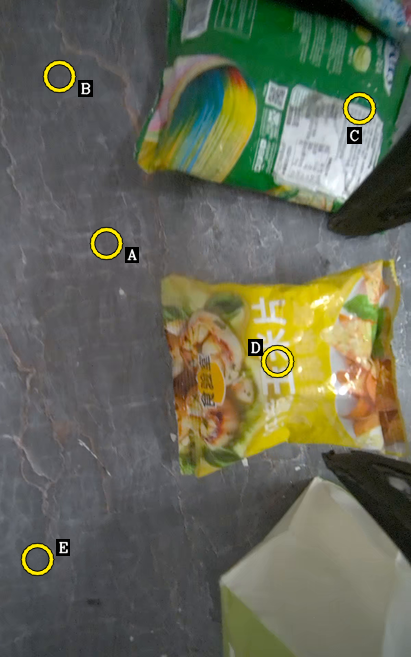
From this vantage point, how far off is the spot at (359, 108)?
14.6cm
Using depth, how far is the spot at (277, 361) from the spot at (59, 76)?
24.0cm
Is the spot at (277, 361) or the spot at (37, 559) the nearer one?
the spot at (277, 361)
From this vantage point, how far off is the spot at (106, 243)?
16.4cm
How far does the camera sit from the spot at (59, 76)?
16.1cm
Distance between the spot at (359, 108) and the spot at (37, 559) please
36.5cm
